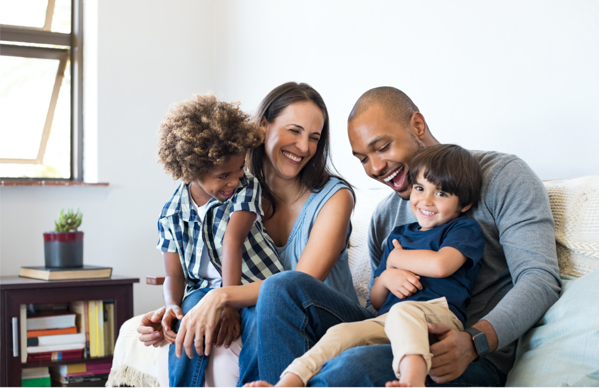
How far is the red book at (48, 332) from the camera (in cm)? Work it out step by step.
Edge pixels: (26, 334), (77, 329)
Physical size ≈ 23.1 cm
Size in pixels = sqrt((77 - 26)^2 + (334 - 329)^2) = 51 px
Focal length ≈ 520 px
Distance = focal length * physical size / size in pixels = 520 * 23.1 / 51 = 235.5 cm
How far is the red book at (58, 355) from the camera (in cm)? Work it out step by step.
Edge pixels: (27, 358), (82, 353)
Physical size ≈ 25.6 cm
Size in pixels = sqrt((82 - 27)^2 + (358 - 353)^2) = 55 px
Distance = focal length * physical size / size in pixels = 520 * 25.6 / 55 = 242.0 cm
